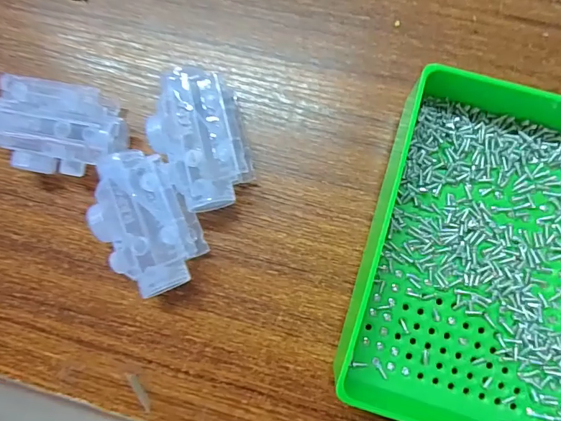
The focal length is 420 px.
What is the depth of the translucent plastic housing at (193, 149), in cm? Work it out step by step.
Endpoints: (179, 67), (215, 209)
True size ≈ 7.4 cm
Size in the image = √((215 − 179)² + (209 − 67)²) = 146 px
Depth = focal length × true size / size in the image = 420 × 7.4 / 146 = 21.3 cm
